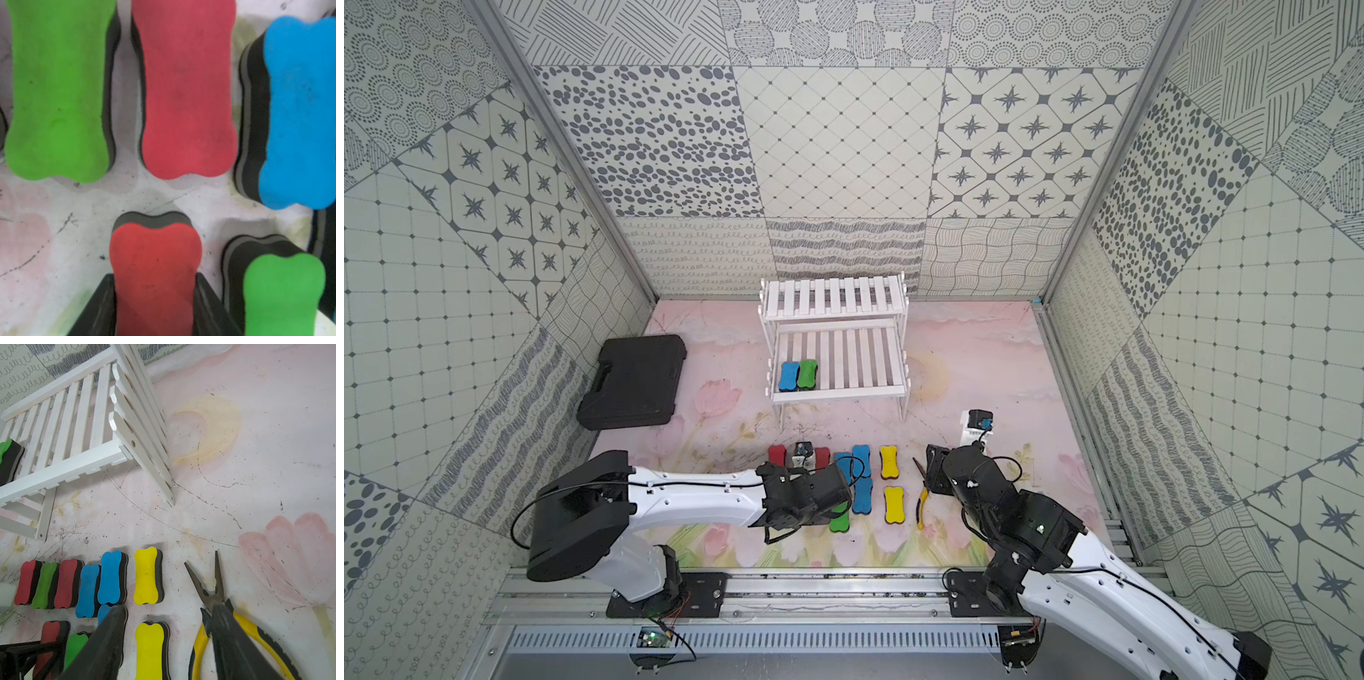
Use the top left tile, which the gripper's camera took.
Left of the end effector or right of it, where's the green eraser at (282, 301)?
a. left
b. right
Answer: b. right
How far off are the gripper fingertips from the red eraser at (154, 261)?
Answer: 2.1 centimeters
